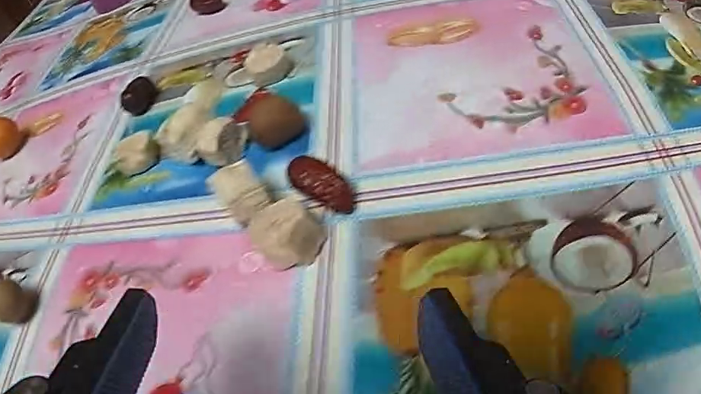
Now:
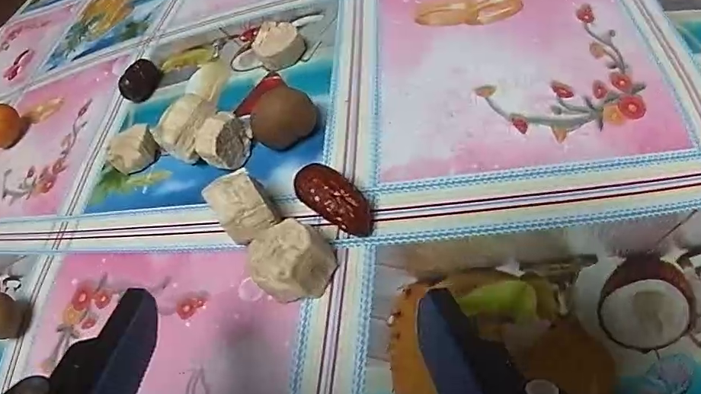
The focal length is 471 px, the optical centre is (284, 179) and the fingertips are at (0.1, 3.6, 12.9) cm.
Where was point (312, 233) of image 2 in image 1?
[303, 210]
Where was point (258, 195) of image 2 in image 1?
[256, 180]
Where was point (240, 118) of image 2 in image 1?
[236, 123]
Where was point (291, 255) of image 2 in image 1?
[287, 225]
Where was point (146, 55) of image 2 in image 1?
[144, 73]
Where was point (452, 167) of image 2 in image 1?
[422, 157]
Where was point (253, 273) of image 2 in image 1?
[253, 244]
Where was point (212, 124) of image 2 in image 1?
[213, 126]
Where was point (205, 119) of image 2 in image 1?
[205, 122]
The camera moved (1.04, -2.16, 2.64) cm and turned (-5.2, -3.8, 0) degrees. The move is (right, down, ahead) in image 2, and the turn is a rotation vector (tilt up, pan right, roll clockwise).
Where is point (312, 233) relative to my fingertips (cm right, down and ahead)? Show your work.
Match in image 1: (303, 210)
Lens distortion: small
With the camera's turn undone = (303, 210) rotated by (5.2, 3.8, 0) degrees = (334, 167)
Parallax in y = 167 - 233 = -66 px
Pixels from centre = 167 - 179 = -12 px
Depth = (focal length * move down - pixels from centre * move ahead) / parallax = (471 * (-2.16) - (-12) * 2.64) / (-66) = (-1017.36 - (-31.68)) / (-66) = -985.68 / (-66) = 14.9 cm
Right of the camera = (x - centre x) * depth / focal length = (312 - 284) * 14.9 / 471 = 0.9 cm
Down from the camera = (y - centre y) * depth / focal length = (233 - 179) * 14.9 / 471 = 1.7 cm
From the fingertips = (right, down, depth) - fingertips = (0.9, 1.7, 14.9) - (0.1, 3.6, 12.9) = (0.8, -1.9, 2.0) cm
Between the fingers? no
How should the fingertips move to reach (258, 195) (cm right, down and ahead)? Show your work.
Match in image 1: (256, 180)
Lens distortion: small
With the camera's turn undone = (256, 180) rotated by (5.2, 3.8, 0) degrees = (287, 137)
Parallax in y = 137 - 195 = -58 px
Pixels from centre = 137 - 179 = -42 px
Depth = (focal length * move down - pixels from centre * move ahead) / parallax = (471 * (-2.16) - (-42) * 2.64) / (-58) = (-1017.36 - (-110.88)) / (-58) = -906.48 / (-58) = 15.6 cm
Right of the camera = (x - centre x) * depth / focal length = (258 - 284) * 15.6 / 471 = -0.9 cm
Down from the camera = (y - centre y) * depth / focal length = (195 - 179) * 15.6 / 471 = 0.5 cm
From the fingertips = (right, down, depth) - fingertips = (-0.9, 0.5, 15.6) - (0.1, 3.6, 12.9) = (-1.0, -3.1, 2.7) cm
Between the fingers? no
